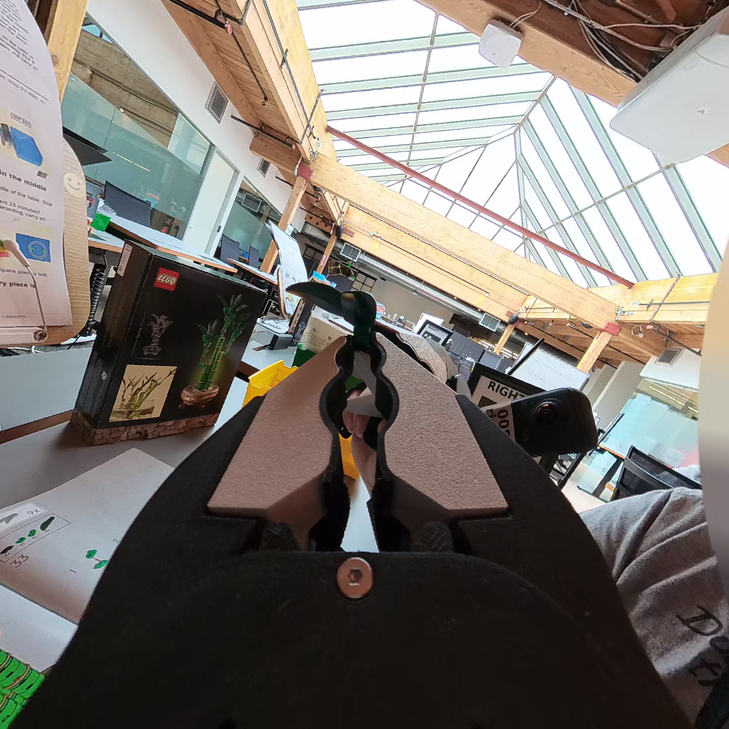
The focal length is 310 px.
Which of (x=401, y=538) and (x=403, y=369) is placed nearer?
(x=403, y=369)

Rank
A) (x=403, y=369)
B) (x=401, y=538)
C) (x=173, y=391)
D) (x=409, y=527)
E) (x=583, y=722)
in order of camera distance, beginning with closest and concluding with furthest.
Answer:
(x=583, y=722) → (x=409, y=527) → (x=403, y=369) → (x=401, y=538) → (x=173, y=391)

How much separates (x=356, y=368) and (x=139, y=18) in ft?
19.11

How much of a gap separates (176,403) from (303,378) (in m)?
0.46

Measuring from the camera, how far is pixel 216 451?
0.08 meters

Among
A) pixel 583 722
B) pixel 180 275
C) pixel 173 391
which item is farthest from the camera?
pixel 173 391

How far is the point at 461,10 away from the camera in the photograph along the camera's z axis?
189.4cm

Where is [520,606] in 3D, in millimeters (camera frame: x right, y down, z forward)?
(24, 37, 47)

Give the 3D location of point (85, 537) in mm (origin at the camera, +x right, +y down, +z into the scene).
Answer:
(-268, 166, 294)

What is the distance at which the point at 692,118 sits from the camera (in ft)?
5.10

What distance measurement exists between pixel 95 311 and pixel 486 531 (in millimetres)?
3035

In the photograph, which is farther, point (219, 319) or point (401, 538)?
point (219, 319)

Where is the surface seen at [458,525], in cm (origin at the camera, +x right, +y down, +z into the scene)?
(1.9, 3.2, 6.2)

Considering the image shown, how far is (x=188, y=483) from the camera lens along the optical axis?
0.07 metres

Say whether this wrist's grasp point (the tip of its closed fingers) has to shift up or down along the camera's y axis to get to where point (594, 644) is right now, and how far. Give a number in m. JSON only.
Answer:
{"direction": "down", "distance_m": 0.054}

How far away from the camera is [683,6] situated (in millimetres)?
1721

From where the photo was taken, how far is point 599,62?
1.81m

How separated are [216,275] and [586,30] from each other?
8.790 ft

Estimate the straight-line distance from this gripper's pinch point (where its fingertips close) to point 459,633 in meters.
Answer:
0.12

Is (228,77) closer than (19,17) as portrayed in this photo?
No

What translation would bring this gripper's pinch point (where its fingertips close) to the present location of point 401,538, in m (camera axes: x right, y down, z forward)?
(0.036, 0.181, 0.140)

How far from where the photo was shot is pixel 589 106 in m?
4.22

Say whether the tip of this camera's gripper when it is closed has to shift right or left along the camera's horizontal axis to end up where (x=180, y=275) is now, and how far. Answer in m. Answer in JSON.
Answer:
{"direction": "left", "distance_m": 0.235}

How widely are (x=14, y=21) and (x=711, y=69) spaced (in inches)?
91.48

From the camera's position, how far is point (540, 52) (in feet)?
6.26

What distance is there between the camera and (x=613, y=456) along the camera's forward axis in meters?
4.71

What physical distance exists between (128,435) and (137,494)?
0.11m
